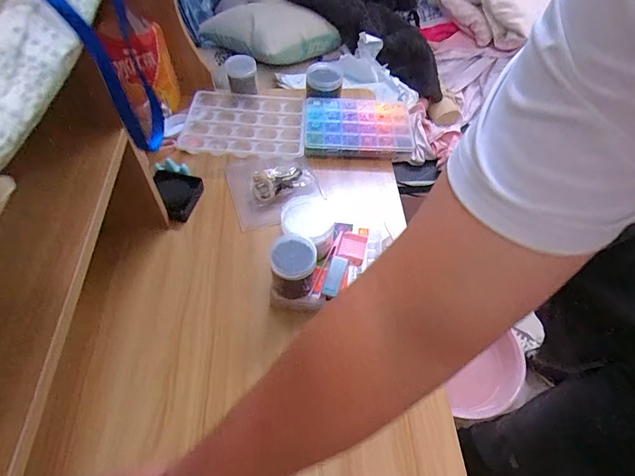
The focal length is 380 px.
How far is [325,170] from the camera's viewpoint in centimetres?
64.2

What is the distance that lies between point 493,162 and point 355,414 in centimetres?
19.8

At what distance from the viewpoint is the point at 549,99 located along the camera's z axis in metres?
0.19

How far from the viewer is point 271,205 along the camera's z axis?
595mm

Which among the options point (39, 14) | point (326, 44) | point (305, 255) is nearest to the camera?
point (39, 14)

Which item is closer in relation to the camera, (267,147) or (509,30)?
(267,147)

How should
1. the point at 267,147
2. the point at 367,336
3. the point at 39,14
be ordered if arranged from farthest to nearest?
the point at 267,147
the point at 367,336
the point at 39,14

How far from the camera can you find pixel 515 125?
20.1 cm

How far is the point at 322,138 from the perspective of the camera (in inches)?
25.86

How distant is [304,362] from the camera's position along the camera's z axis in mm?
281

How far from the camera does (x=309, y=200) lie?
1.995 feet

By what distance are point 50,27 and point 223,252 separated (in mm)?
400

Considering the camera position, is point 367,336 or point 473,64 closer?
point 367,336

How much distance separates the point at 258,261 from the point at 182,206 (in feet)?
0.47

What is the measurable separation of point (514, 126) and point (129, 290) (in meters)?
0.48

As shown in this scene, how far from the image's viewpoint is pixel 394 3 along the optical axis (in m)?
1.41

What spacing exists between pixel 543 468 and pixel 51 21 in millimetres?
762

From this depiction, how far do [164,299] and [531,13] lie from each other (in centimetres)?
132.8

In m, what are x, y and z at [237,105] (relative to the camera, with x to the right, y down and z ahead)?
(-0.147, -0.243, 0.704)

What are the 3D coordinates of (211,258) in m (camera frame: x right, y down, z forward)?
(-0.154, 0.029, 0.554)

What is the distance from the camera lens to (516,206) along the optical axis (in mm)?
200

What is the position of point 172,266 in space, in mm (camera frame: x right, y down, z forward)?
(-205, 39, 538)
